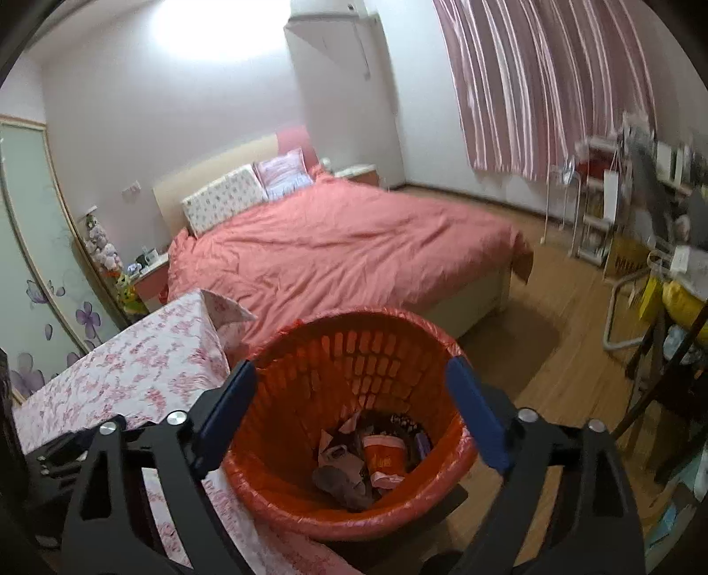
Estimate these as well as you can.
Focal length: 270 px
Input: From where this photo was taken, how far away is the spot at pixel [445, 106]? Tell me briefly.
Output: Close to 2.10 meters.
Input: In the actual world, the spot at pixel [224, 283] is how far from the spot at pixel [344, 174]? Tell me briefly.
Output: Somewhere around 1.74 meters.
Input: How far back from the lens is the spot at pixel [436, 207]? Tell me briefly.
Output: Roughly 1.23 meters.
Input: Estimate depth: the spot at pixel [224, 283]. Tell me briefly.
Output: Estimated at 1.08 meters.
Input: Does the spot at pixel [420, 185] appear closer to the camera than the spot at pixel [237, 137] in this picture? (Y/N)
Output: N
